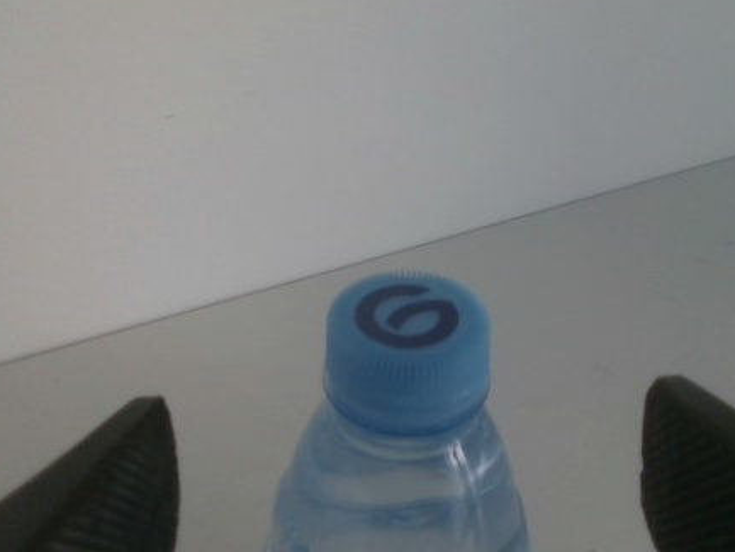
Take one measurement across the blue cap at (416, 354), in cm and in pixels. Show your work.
Real size ~ 8.2 cm
Edges: (326, 354), (488, 354)
Size in pixels = 488 - 326 = 162 px
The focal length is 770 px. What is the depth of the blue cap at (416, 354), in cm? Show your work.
Depth = focal length * real size / size in pixels = 770 * 8.2 / 162 = 39.0 cm
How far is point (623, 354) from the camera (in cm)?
40.1
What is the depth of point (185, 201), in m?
0.38
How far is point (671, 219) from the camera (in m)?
0.53
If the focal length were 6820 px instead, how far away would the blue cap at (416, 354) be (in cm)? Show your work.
Depth = focal length * real size / size in pixels = 6820 * 8.2 / 162 = 345.2 cm
